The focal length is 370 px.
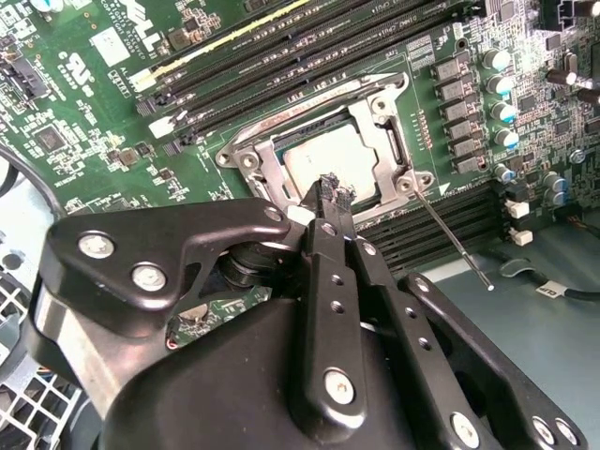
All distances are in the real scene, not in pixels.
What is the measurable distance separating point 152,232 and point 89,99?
0.125 meters

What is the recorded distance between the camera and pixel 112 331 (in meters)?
0.071

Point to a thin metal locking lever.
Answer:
(451, 237)

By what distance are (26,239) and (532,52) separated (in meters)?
0.296

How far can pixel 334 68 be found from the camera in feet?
0.564

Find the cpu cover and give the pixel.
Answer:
[265,169]

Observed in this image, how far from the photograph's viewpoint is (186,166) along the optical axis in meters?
0.194

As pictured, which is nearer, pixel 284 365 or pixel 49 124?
pixel 284 365

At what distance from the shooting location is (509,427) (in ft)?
0.278

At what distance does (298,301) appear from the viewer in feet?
0.305

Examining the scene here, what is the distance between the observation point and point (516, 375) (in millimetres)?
97

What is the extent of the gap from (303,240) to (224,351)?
0.189 ft

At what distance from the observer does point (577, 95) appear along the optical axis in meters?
0.185

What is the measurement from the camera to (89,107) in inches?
6.93

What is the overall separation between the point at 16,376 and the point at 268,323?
21.0 cm

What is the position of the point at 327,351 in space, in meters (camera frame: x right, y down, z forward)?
(0.006, 0.025, 0.072)

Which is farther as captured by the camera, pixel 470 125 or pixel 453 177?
pixel 453 177

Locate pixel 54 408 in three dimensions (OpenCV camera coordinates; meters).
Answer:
(-0.148, 0.113, 0.223)

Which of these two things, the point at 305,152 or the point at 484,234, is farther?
the point at 484,234
